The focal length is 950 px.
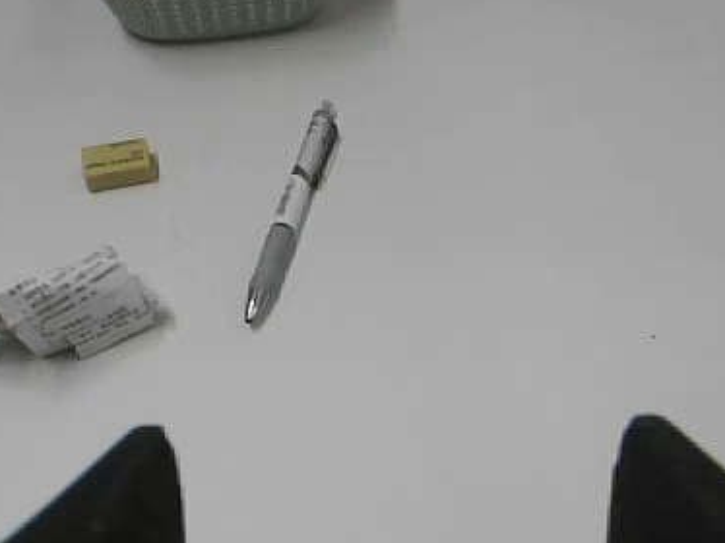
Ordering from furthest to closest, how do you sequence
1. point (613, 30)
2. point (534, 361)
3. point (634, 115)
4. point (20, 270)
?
point (613, 30), point (634, 115), point (20, 270), point (534, 361)

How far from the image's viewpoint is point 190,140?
49.4 cm

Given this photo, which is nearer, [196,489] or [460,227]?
[196,489]

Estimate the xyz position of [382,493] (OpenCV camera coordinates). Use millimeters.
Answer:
(8, 86, 365)

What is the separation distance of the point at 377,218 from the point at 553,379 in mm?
119

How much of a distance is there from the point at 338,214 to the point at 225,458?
0.14m

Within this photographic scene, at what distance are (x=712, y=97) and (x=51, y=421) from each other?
0.37 meters

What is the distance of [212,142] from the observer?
19.39 inches

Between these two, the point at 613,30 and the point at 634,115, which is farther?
the point at 613,30

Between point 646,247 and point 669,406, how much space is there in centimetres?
8.7

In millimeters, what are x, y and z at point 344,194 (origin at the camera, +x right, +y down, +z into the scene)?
(-9, -38, 468)

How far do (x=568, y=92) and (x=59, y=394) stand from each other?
30.0cm

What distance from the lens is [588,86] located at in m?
0.51

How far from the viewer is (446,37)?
0.54 m

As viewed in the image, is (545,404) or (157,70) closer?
(545,404)

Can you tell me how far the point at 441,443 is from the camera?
378 millimetres

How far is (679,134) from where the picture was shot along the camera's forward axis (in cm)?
48.8

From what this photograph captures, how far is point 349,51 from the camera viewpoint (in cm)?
53.6

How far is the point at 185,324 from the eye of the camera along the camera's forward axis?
42.0 cm

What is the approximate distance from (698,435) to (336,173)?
0.21 m

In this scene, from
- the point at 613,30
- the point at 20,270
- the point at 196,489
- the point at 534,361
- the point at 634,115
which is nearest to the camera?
the point at 196,489

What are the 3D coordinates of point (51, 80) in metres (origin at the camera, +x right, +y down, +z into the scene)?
(-0.166, -0.102, 0.525)

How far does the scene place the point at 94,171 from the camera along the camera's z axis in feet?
1.53
